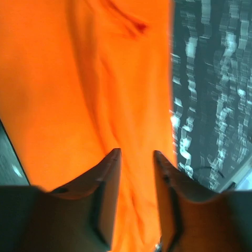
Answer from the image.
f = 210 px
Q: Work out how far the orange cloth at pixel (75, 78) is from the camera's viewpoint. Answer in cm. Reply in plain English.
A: From where the picture was taken, the orange cloth at pixel (75, 78) is about 18.8 centimeters away.
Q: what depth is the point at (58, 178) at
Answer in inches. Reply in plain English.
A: The z-distance from the camera to the point at (58, 178) is 8.0 inches.
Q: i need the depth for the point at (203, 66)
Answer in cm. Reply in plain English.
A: The camera sees the point at (203, 66) at a depth of 32.8 centimeters.
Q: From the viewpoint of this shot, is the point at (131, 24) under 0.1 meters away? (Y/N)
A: N.
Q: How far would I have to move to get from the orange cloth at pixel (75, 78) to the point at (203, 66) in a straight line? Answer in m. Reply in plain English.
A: Between the orange cloth at pixel (75, 78) and the point at (203, 66), the distance is 0.229 meters.
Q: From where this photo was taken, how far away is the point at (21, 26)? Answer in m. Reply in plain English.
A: The distance between the lens and the point at (21, 26) is 0.153 meters.
